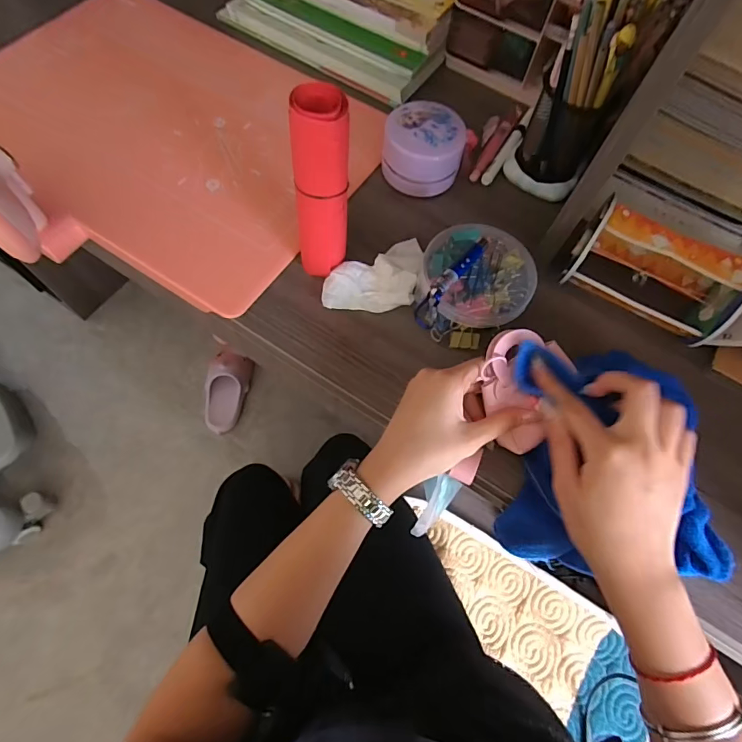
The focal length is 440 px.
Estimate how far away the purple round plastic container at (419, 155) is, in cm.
46.2
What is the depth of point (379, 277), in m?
0.407
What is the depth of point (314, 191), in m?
0.337
